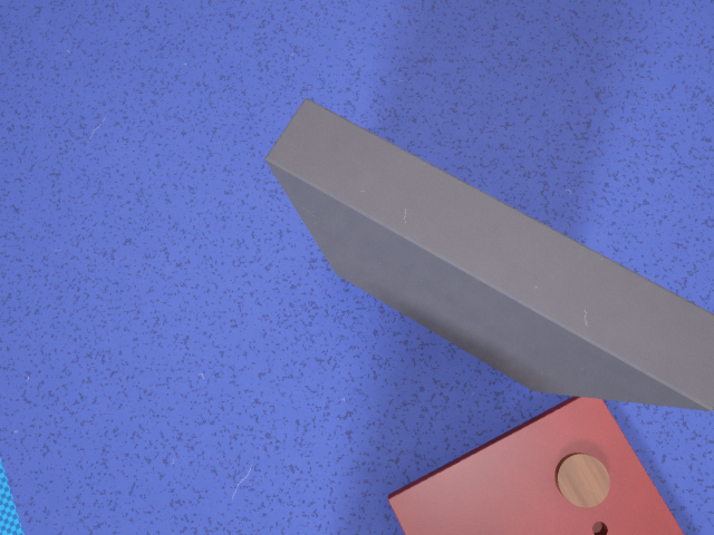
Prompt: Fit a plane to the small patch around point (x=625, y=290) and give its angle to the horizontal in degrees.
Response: 0

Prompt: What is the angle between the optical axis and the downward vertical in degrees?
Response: 13

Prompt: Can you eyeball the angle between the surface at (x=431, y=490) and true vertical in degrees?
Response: 90

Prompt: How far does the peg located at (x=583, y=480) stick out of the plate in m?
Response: 0.007

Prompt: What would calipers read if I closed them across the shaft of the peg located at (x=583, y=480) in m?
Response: 0.032

